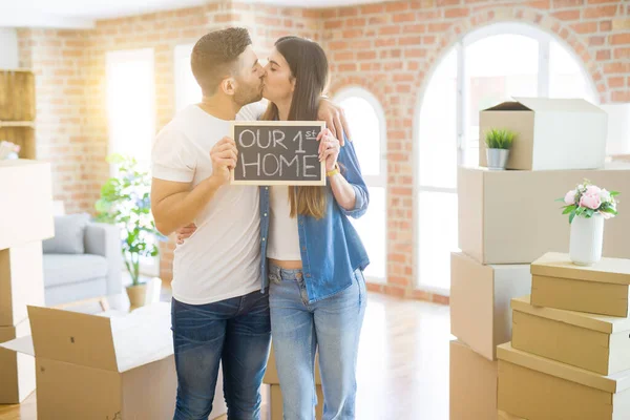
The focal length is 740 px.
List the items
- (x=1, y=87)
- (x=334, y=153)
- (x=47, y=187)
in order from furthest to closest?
(x=1, y=87) > (x=47, y=187) > (x=334, y=153)

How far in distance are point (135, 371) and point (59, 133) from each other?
501 cm

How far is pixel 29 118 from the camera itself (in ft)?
23.7

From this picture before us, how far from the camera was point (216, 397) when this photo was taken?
11.1ft

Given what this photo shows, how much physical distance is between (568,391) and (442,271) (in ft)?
11.3

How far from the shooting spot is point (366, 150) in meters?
6.37

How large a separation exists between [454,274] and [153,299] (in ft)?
9.05

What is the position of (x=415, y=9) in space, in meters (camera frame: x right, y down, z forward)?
(0.78, -1.56, 5.81)

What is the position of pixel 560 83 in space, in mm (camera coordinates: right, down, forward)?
(1683, -869, 5105)

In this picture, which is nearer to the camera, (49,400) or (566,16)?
(49,400)

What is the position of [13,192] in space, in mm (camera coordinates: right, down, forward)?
(-1405, -81, 3461)

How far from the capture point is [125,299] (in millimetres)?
5750

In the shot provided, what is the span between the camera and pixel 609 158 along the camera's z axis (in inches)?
177

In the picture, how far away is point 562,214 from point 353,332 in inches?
42.0

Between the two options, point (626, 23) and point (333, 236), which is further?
point (626, 23)

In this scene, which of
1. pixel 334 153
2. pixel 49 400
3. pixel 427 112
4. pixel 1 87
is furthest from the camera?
pixel 1 87

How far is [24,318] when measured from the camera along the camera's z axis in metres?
3.72

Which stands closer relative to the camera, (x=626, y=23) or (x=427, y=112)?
(x=626, y=23)

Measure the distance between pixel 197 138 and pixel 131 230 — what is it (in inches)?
157

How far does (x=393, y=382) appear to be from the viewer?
13.3ft

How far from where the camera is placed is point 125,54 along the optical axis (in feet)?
23.3

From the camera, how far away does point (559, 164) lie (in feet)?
9.29

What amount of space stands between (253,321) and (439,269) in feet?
12.7
